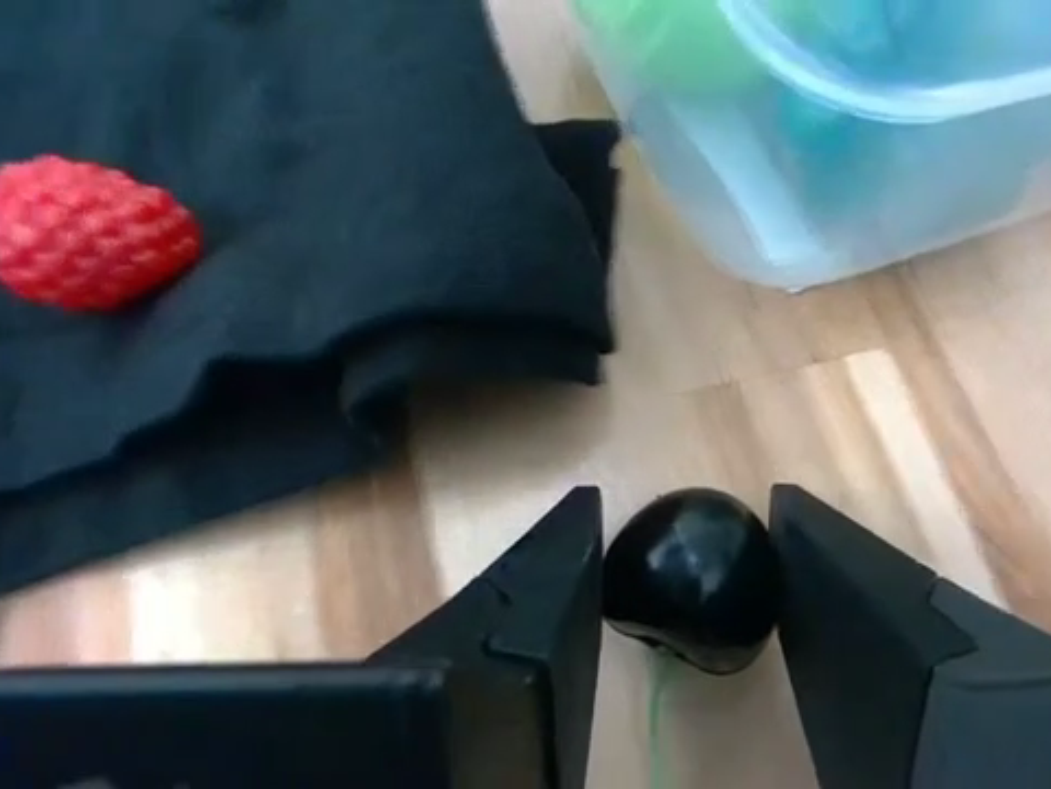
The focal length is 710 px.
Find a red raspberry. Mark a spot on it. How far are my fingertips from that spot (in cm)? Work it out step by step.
Where the fingertips would meet: at (699, 525), depth ≈ 11.0 cm
Red raspberry: at (79, 229), depth ≈ 10.4 cm
Ahead = object depth - fingertip depth = 10.4 - 11.0 = -0.6 cm
Right of the fingertips ≈ -9.2 cm
Down from the fingertips ≈ -4.4 cm
Distance = sqrt(ahead^2 + right^2 + down^2) = sqrt((-0.6)^2 + (-9.2)^2 + (-4.4)^2) = 10.2 cm
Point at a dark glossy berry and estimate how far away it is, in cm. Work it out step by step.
Position in the image: (690, 575)
Edge pixels: (617, 537), (778, 611)
Span in the image = sqrt((778 - 617)^2 + (611 - 537)^2) = 177 px
Actual span ≈ 2.3 cm
Depth = focal length * actual span / span in the image = 710 * 2.3 / 177 = 9.2 cm
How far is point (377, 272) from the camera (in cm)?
9.2
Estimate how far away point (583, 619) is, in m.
0.08
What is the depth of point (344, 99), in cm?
12.2
